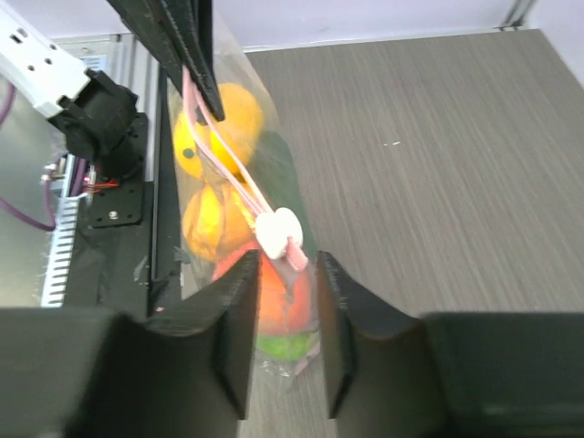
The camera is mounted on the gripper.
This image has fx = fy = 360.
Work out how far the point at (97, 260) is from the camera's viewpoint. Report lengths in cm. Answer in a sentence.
The depth of the point at (97, 260) is 45.4 cm.
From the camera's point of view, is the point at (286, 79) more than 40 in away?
No.
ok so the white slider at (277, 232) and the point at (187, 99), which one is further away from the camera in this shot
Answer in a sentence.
Of the two, the white slider at (277, 232) and the point at (187, 99), the farther is the point at (187, 99).
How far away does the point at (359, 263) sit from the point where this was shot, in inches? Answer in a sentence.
Seen from the camera, the point at (359, 263) lies at a depth of 18.2 in.
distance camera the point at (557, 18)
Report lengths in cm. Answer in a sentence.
The z-distance from the camera to the point at (557, 18) is 65.5 cm.
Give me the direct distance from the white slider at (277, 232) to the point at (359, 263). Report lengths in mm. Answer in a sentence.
The 3D distance between the white slider at (277, 232) and the point at (359, 263) comes to 365 mm.
